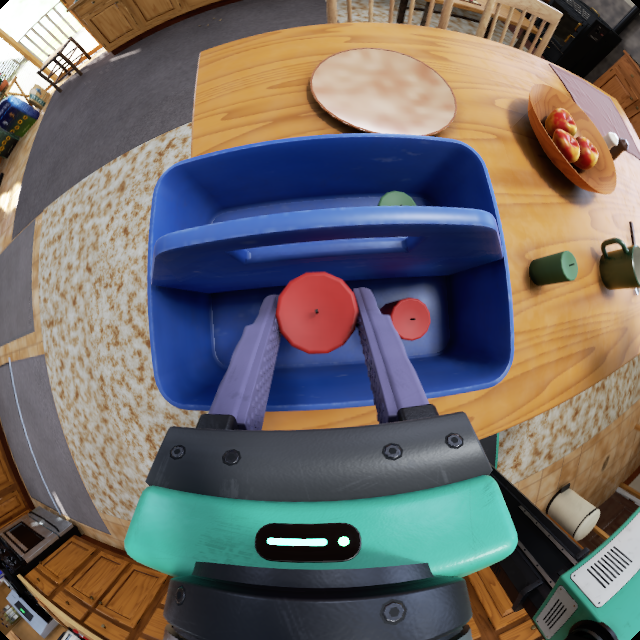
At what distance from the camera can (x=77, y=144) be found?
1.15 metres

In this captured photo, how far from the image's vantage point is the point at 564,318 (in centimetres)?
32.5

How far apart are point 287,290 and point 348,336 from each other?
4.0 centimetres

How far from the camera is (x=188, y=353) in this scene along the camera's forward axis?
0.29m

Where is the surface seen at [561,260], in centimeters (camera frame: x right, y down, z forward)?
(32.7, -8.0, 25.3)

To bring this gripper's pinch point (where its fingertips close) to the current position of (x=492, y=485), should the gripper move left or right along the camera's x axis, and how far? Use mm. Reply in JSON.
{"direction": "right", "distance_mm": 37}

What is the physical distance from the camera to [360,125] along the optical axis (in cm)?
31.9

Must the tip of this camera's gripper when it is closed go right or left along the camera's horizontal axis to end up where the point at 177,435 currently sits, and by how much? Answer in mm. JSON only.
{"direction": "left", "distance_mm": 37}

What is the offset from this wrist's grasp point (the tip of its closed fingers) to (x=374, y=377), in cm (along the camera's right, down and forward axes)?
(2.1, 3.2, -7.0)

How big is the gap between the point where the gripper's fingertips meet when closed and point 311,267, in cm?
7.3

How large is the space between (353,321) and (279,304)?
0.129 feet

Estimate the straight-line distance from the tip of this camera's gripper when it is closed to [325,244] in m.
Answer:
0.05

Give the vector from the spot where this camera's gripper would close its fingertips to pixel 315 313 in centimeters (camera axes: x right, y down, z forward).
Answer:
(-0.1, 0.7, -2.7)

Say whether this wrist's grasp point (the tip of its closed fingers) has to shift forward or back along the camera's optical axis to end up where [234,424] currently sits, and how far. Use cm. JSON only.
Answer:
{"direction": "back", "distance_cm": 9.2}

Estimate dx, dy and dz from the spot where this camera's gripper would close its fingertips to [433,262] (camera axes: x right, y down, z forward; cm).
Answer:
(10.9, -4.4, 6.7)

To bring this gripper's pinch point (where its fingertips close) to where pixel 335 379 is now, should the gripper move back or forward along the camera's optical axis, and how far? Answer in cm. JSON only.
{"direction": "forward", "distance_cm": 11.5}

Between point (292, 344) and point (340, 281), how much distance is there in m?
0.04

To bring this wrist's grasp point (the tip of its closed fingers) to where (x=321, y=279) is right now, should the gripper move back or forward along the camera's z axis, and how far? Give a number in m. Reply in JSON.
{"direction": "back", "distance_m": 0.029}

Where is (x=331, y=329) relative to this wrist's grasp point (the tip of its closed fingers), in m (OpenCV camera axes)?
(0.007, 0.015, -0.028)

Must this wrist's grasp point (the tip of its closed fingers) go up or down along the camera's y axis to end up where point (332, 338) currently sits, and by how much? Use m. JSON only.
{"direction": "down", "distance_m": 0.020}
